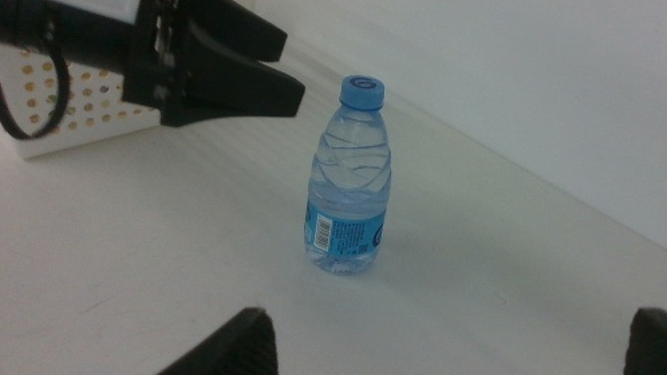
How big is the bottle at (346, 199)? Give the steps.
Physical span ≈ 16.3 cm
Edge pixels: (334, 273), (368, 76)
Apparent span = √((368 - 334)² + (273 - 76)²) = 200 px
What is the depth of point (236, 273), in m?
0.479
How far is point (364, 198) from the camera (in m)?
0.456
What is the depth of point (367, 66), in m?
0.836
